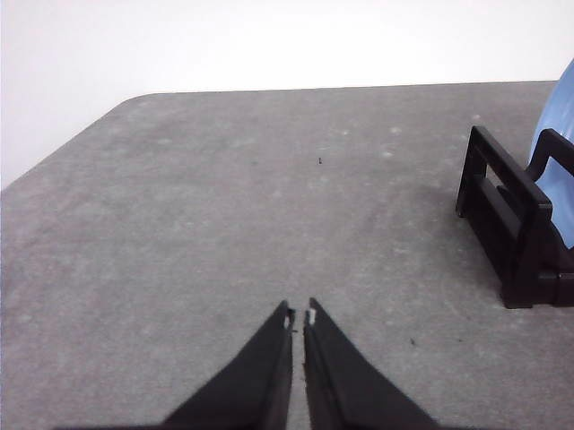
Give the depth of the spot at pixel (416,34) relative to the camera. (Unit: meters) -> It's 0.647 m away.
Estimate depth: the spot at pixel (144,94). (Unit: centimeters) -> Around 73.8 cm.
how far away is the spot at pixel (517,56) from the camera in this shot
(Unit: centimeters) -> 65.2 cm, roughly.
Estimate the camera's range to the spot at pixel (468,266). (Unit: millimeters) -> 304 mm or so.
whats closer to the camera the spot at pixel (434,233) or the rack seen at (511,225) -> The rack seen at (511,225) is closer.
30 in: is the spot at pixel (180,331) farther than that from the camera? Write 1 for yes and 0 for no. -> 0
